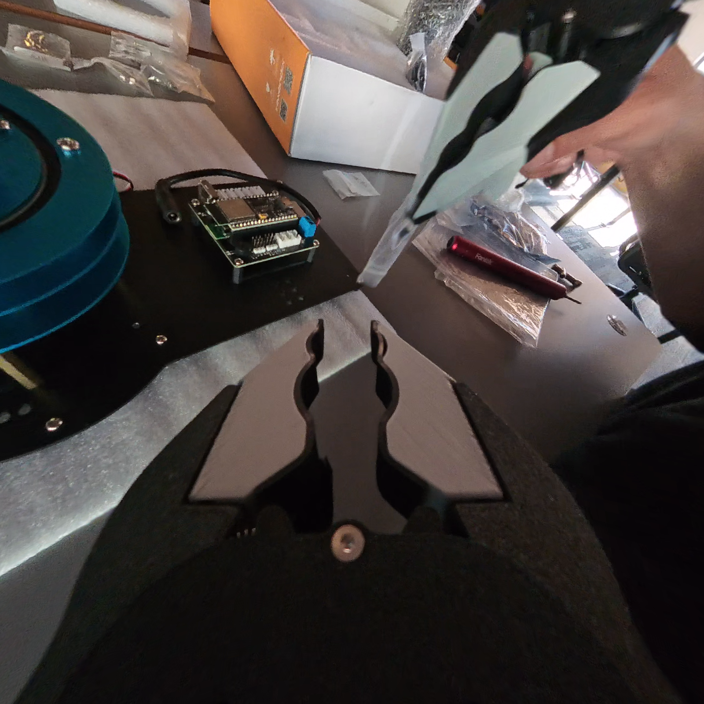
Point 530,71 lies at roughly 17.5 centimetres from the camera.
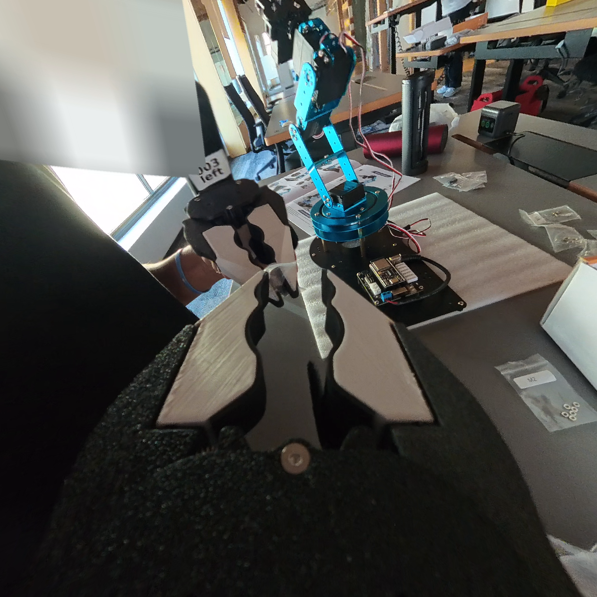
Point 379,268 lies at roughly 32.3 centimetres from the camera.
